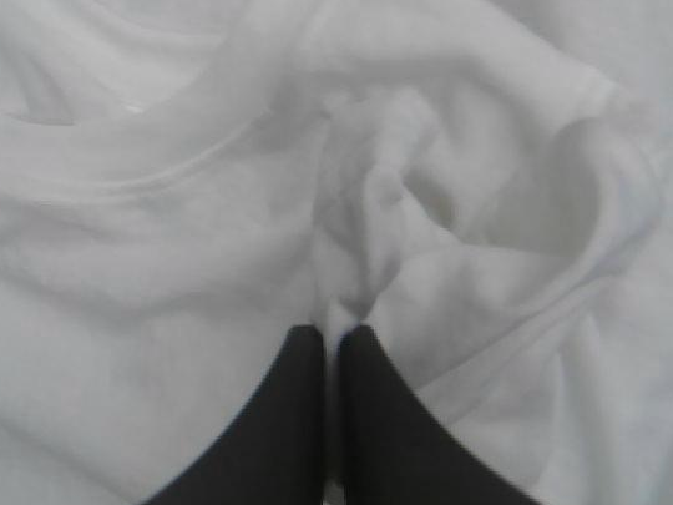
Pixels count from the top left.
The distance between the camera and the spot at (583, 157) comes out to 0.155 metres.
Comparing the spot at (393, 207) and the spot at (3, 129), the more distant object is the spot at (3, 129).
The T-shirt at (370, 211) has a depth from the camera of 0.163 metres.
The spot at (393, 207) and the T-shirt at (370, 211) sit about 0.006 metres from each other.
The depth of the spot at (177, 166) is 0.187 metres.
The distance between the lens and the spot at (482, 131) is 0.164 metres.
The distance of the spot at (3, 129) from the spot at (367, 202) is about 0.127 metres.
